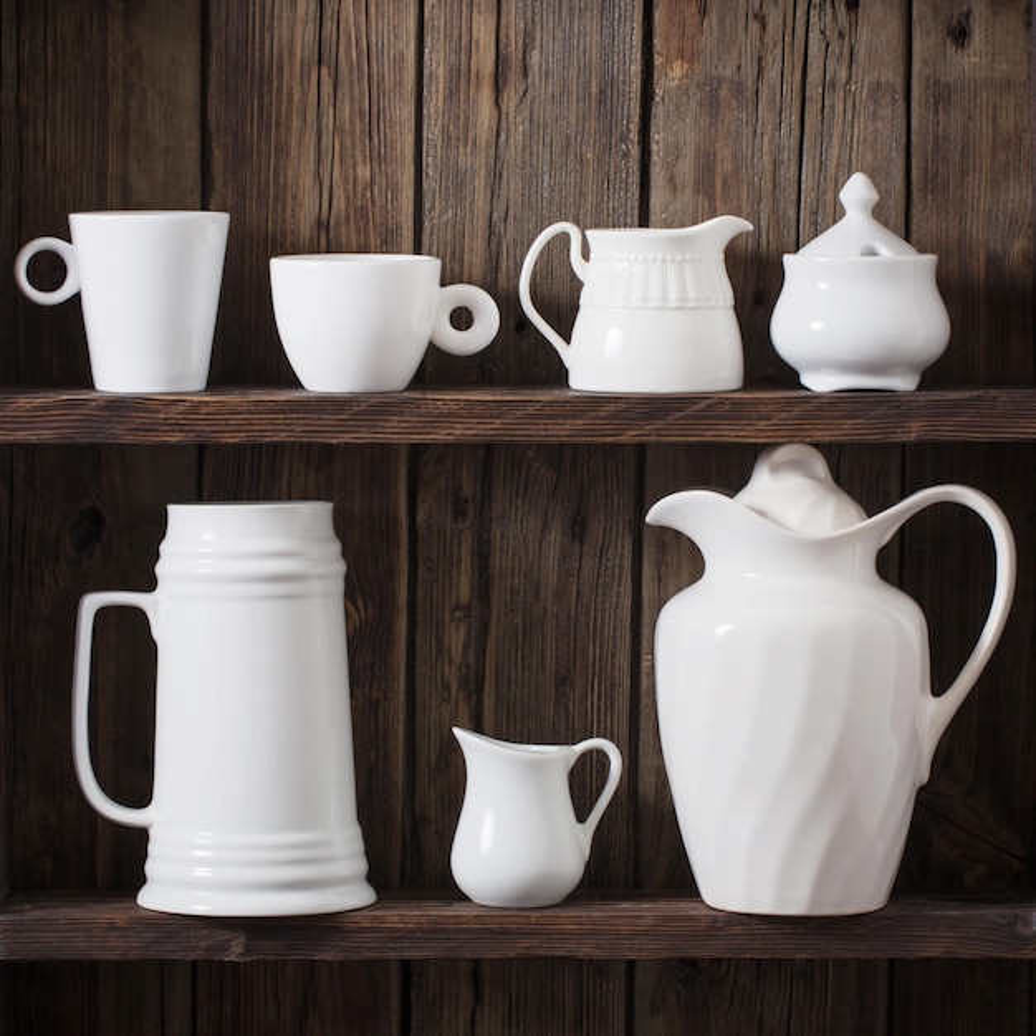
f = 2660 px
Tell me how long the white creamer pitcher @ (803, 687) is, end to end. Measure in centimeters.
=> 24.4 centimeters
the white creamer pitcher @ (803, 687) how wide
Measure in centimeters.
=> 16.1 centimeters
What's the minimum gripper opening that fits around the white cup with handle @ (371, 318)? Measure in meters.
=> 0.072 meters
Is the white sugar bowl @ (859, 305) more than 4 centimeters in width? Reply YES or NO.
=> YES
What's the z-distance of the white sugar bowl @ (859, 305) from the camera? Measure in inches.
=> 55.0 inches
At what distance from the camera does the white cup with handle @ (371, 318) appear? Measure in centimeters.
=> 138.9 centimeters
